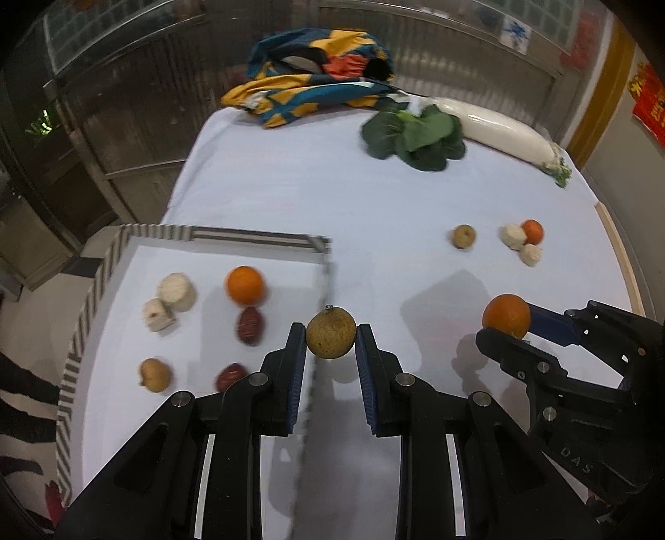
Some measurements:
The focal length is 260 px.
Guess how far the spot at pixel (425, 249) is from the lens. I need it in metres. 0.239 metres
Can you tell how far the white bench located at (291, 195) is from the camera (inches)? 10.7 inches
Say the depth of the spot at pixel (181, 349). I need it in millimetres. 181 millimetres
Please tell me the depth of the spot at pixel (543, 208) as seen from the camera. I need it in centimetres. 28.7 centimetres
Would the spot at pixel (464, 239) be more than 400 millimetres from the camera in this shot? no
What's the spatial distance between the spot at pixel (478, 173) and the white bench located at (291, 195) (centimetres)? 27.1 centimetres
